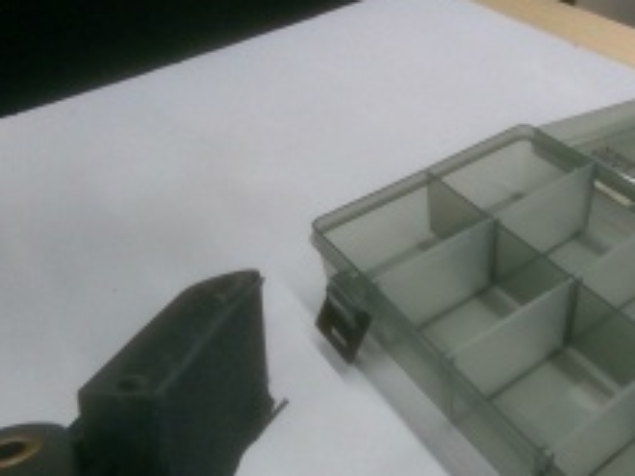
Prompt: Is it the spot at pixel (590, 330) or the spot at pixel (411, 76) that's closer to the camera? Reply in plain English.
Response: The spot at pixel (590, 330) is the nearer one.

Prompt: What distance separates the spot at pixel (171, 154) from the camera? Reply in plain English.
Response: I'd estimate 16.8 in.

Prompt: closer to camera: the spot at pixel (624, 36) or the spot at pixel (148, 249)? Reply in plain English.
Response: Pretty sure it's the spot at pixel (148, 249).

